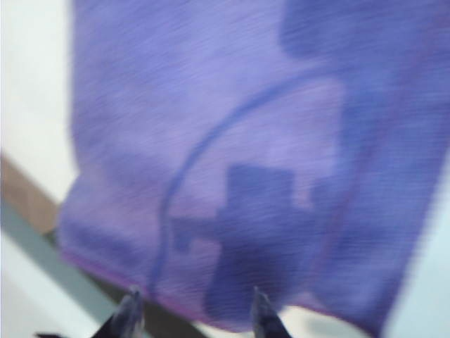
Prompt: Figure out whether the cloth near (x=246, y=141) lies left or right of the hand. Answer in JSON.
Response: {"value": "right"}

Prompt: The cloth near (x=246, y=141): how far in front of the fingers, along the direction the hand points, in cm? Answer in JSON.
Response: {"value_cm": 5.7}

